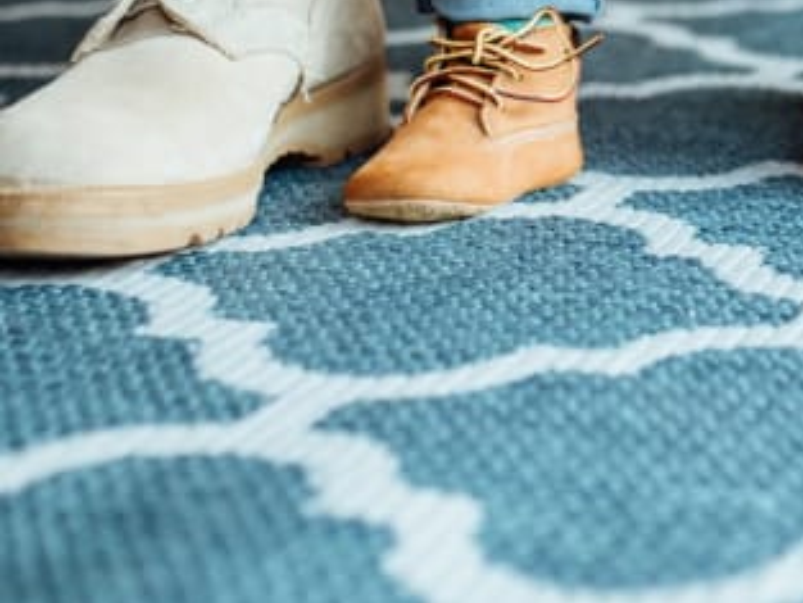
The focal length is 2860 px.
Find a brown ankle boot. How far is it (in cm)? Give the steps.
Location: (481, 124)
Edge pixels: (363, 216), (599, 37)
Apparent span = sqrt((599 - 363)^2 + (216 - 37)^2) = 296 px
Actual span ≈ 12.8 cm
Depth = focal length * actual span / apparent span = 2860 * 12.8 / 296 = 123.7 cm
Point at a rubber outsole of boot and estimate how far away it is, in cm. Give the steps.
Location: (434, 206)
Edge pixels: (350, 211), (575, 175)
Apparent span = sqrt((575 - 350)^2 + (211 - 175)^2) = 228 px
Actual span ≈ 9.5 cm
Depth = focal length * actual span / apparent span = 2860 * 9.5 / 228 = 119.2 cm
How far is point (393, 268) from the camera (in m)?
1.141
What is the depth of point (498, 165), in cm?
122.2
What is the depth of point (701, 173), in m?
1.284
